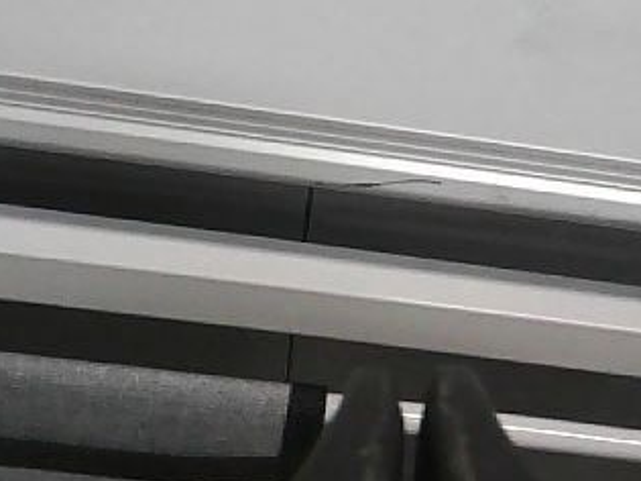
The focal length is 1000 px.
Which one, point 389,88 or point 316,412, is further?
point 316,412

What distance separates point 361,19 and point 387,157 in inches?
1.54

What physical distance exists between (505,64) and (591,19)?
2.3cm

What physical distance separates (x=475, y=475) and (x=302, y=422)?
0.243 meters

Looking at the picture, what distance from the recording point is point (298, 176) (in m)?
0.262

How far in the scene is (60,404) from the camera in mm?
328

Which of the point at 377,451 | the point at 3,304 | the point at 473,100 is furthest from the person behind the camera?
the point at 3,304

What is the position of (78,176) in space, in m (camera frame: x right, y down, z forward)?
(-0.064, -0.018, 0.276)

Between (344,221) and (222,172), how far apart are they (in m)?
0.037

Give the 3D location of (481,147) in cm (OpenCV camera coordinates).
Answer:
(4.1, -2.4, 25.5)

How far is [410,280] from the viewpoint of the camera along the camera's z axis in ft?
0.949

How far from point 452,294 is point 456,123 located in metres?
0.058

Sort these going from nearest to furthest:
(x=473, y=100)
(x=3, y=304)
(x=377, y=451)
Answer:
1. (x=377, y=451)
2. (x=473, y=100)
3. (x=3, y=304)

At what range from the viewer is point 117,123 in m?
0.257

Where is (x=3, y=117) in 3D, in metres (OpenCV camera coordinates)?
(-0.078, -0.031, 0.256)

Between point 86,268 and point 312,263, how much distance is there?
0.203 feet

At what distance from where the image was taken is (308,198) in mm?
272

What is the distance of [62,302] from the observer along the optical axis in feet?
0.973

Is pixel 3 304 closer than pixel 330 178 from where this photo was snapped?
No

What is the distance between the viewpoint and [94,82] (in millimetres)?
254

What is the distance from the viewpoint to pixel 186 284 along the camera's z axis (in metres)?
0.287

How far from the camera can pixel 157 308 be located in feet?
0.967

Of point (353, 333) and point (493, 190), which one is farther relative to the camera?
point (353, 333)
